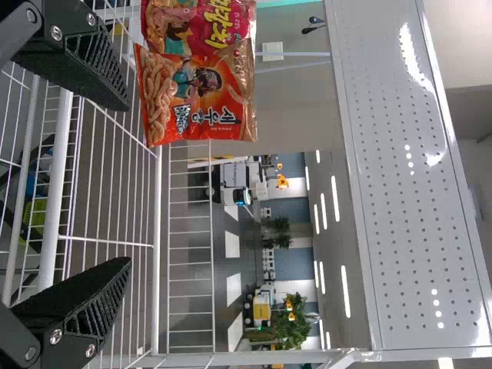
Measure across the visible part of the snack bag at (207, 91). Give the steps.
Real size ≈ 19.1 cm
Edges: (140, 95), (253, 89)
Apparent size = √((253 − 140)² + (95 − 89)²) = 113 px
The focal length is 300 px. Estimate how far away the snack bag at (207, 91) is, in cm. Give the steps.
Distance from the camera = focal length × real size / apparent size = 300 × 19.1 / 113 = 50.7 cm
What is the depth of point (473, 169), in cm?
228.5
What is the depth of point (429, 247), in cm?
48.0
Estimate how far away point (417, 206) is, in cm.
49.9
